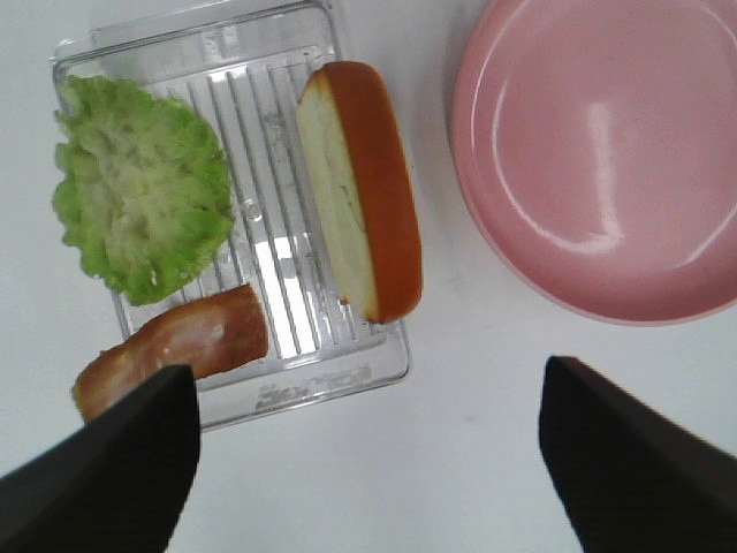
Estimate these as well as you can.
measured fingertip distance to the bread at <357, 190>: 8.3 centimetres
